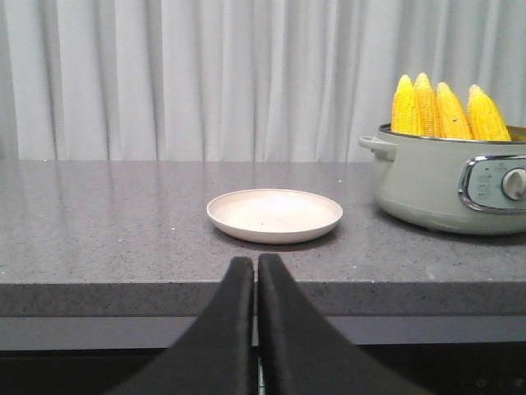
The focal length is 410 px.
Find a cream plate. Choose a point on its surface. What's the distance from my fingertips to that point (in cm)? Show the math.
Where the fingertips would meet: at (255, 280), depth: about 12.0 cm
Cream plate: at (275, 216), depth: about 61.2 cm
Ahead = object depth - fingertip depth = 61.2 - 12.0 = 49.2 cm
Right of the fingertips: about 3.1 cm
Down from the fingertips: about 2.6 cm
Total distance = sqrt(ahead^2 + right^2 + down^2) = sqrt(49.2^2 + 3.1^2 + 2.6^2) = 49.4 cm
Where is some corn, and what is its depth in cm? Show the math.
Location: (448, 109)
Opposite edges: (438, 116), (464, 108)
Size in pixels = sqrt((464 - 438)^2 + (116 - 108)^2) = 27 px
True size: about 4.3 cm
Depth = focal length * true size / size in pixels = 410 * 4.3 / 27 = 65.3 cm
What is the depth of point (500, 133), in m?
0.622
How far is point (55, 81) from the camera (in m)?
1.007
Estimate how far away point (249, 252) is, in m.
0.501
